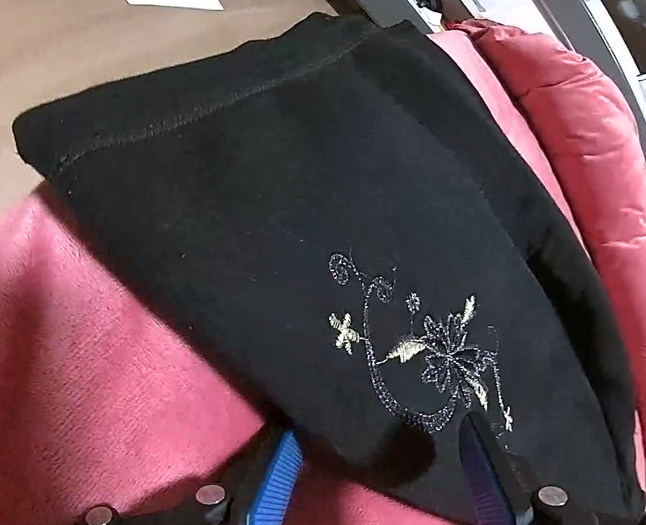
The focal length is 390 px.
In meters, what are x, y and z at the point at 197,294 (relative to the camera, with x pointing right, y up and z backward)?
(-0.031, -0.007, -0.094)

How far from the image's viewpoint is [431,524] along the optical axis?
0.120 meters

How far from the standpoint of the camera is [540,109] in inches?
21.79

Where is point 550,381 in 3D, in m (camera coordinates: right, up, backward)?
(0.146, -0.075, -0.213)

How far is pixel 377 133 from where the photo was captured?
6.95 inches

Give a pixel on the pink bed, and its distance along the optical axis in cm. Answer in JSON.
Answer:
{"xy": [71, 380], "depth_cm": 7.1}

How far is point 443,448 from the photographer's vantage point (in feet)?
0.410

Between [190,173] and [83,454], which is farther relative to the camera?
[190,173]

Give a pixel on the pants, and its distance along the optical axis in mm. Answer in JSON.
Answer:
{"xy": [326, 189], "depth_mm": 139}

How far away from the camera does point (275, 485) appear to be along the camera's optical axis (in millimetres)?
80

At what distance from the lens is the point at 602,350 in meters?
0.262

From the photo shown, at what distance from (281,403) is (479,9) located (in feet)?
5.852

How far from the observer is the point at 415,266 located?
15.5cm

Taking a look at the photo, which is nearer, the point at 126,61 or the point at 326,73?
the point at 326,73

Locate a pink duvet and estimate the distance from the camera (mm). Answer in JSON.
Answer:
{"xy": [593, 139], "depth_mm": 519}

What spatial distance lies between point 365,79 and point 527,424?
8.27 inches

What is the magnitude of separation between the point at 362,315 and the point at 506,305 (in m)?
0.111

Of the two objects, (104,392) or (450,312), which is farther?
(450,312)

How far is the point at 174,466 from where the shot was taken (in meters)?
0.078

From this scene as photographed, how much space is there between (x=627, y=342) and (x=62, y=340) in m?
0.912
